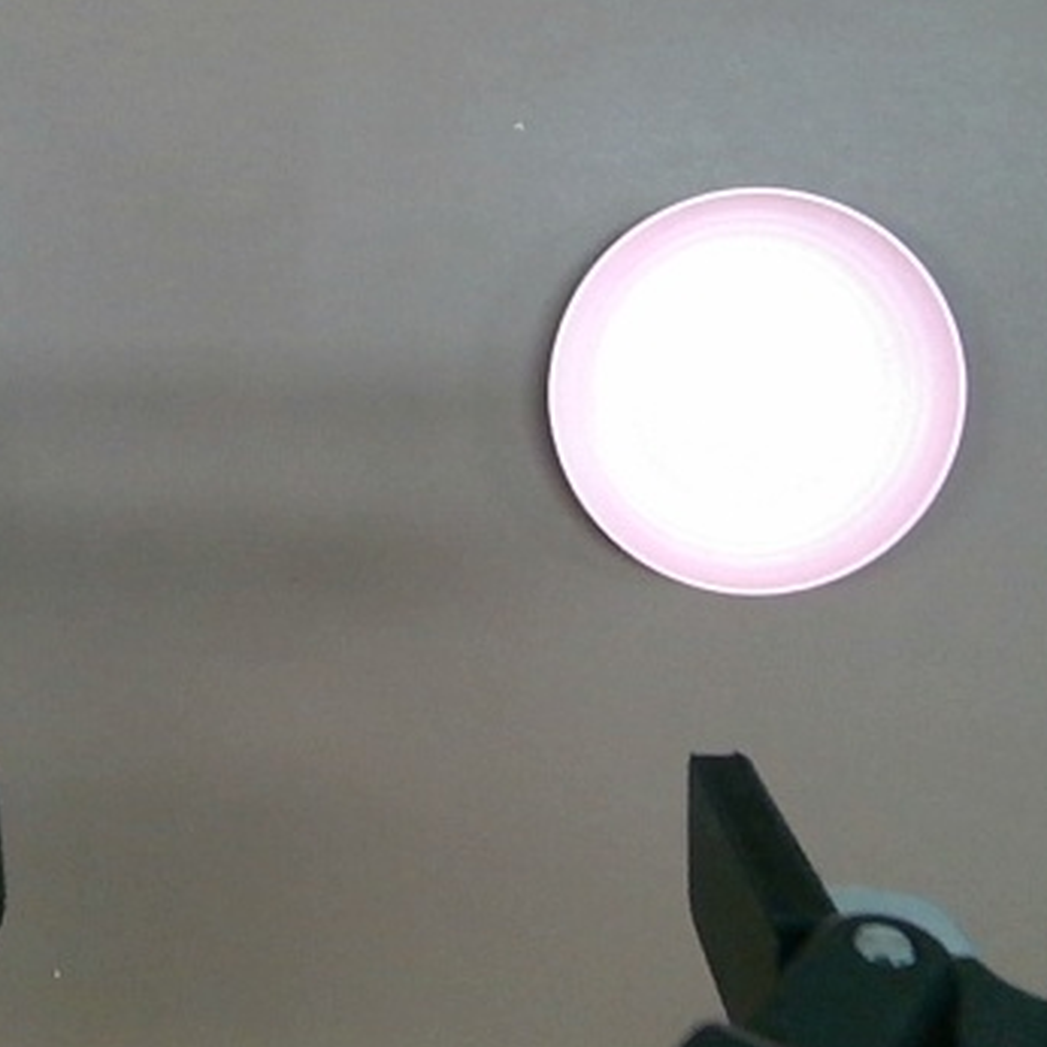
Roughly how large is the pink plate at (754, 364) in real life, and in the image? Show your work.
True size ~ 19.9 cm
Edge pixels: (549, 391), (963, 391)
Apparent size = 963 - 549 = 414 px
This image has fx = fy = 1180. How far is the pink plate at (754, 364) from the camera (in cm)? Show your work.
Distance = focal length * true size / apparent size = 1180 * 19.9 / 414 = 56.7 cm
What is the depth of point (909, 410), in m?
0.570
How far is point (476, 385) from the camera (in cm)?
60.2
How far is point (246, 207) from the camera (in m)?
0.607
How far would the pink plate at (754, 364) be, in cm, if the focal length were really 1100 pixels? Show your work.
Distance = focal length * true size / apparent size = 1100 * 19.9 / 414 = 52.9 cm
